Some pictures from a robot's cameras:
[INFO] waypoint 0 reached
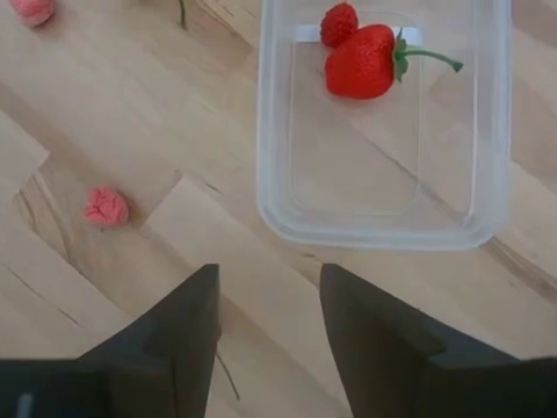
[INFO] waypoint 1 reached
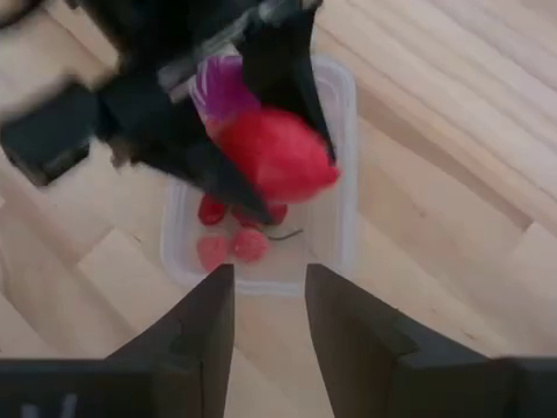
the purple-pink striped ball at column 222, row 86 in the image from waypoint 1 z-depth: 23.9 cm
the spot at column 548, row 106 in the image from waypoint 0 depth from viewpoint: 25.5 cm
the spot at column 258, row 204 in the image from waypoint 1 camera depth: 17.9 cm
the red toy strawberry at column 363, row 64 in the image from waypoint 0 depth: 21.6 cm
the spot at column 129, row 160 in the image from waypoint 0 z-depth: 24.0 cm
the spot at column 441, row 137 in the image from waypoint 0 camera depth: 25.0 cm
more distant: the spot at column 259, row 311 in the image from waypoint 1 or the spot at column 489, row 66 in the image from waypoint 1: the spot at column 489, row 66 in the image from waypoint 1
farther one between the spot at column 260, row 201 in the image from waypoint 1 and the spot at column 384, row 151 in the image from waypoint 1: the spot at column 384, row 151 in the image from waypoint 1
